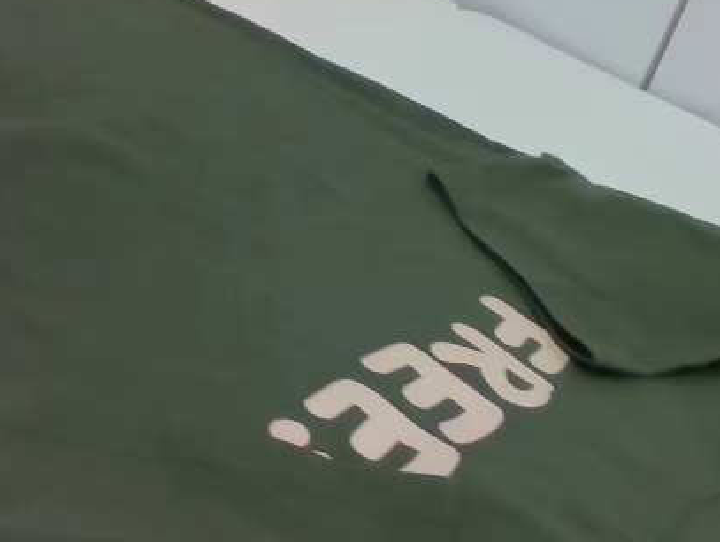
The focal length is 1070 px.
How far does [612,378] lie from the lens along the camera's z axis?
457 millimetres

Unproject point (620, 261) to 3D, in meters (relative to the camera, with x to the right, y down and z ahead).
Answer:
(0.134, -0.005, 0.552)

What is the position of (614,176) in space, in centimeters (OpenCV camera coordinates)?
(16.6, -6.2, 69.7)

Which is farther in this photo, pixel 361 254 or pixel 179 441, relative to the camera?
pixel 361 254

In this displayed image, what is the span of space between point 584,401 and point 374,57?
392 millimetres

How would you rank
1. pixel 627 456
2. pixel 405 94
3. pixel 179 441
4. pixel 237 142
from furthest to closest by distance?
pixel 405 94 > pixel 237 142 > pixel 627 456 > pixel 179 441

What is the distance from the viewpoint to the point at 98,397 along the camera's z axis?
0.346 metres

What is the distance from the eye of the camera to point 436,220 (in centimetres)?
53.3

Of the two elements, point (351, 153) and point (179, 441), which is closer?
point (179, 441)

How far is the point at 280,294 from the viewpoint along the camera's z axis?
16.97 inches

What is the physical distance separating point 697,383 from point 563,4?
55.0 centimetres

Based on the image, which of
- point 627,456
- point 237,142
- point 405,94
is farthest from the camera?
point 405,94

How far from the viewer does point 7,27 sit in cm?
59.5

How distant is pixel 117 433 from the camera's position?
0.335m

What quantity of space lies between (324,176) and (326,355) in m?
0.159

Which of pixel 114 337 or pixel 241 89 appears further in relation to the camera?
pixel 241 89

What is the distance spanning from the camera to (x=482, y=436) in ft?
1.278

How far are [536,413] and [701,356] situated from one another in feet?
0.379

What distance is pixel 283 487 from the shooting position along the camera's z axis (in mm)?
335

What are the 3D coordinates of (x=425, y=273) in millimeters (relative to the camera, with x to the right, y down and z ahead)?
(30, 1, 486)

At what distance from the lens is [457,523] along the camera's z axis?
0.342 m

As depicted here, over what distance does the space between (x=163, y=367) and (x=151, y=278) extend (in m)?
0.054

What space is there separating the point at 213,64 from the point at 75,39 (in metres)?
0.078
